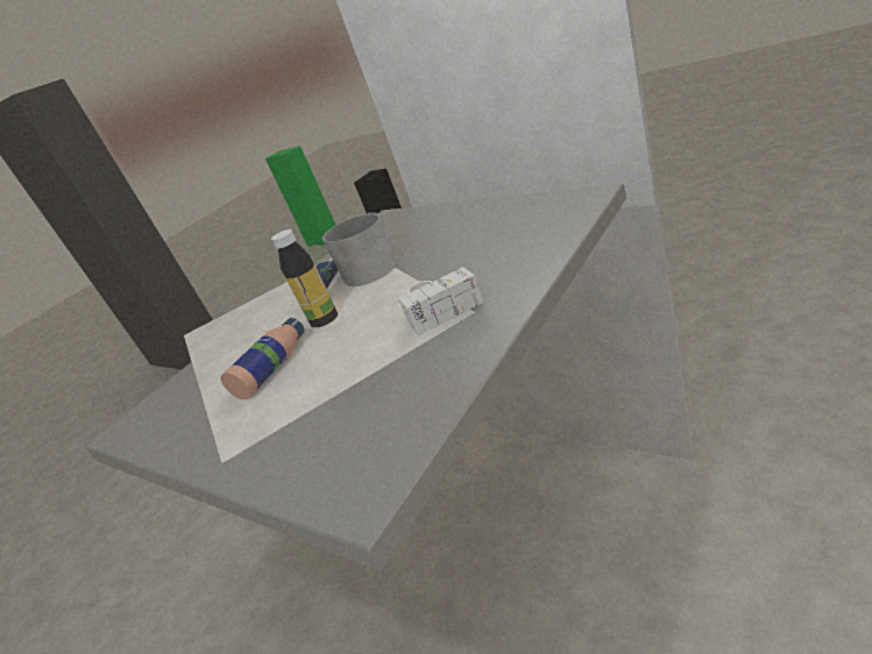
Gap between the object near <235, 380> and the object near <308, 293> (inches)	1.1
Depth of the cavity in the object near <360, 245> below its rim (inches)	2.9
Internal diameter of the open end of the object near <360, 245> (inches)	3.6
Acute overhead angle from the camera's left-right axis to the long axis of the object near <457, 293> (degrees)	21
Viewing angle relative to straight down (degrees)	61
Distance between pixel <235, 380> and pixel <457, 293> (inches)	11.7
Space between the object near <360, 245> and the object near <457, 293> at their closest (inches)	7.2
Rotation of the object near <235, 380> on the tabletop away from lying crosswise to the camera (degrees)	64
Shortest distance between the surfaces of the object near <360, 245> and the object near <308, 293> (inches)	2.6
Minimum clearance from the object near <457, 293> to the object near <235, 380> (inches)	6.2
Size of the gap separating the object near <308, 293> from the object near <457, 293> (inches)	5.7
